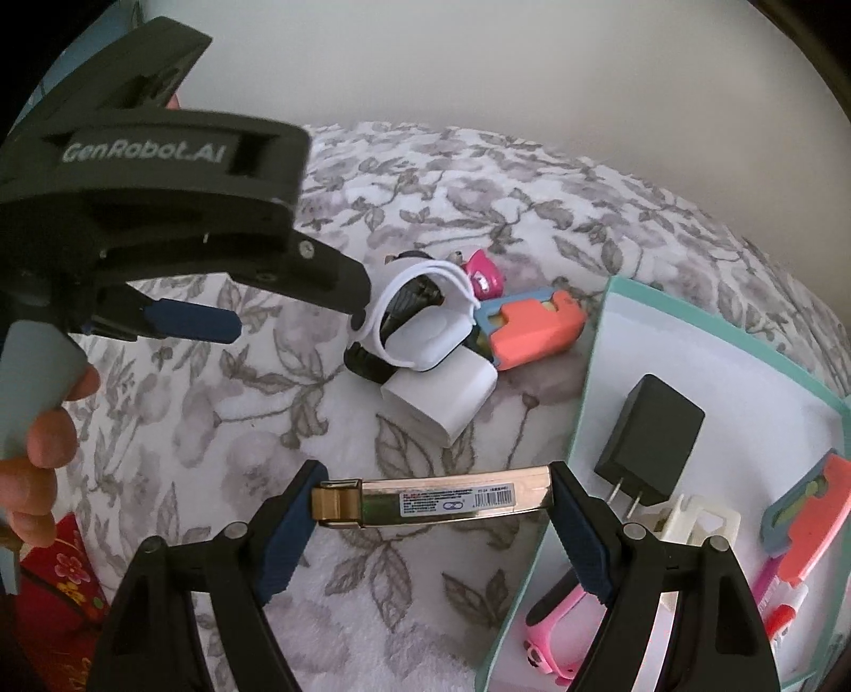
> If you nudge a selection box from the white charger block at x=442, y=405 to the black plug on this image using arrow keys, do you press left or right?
Right.
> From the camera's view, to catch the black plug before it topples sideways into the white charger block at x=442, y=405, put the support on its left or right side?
Left.
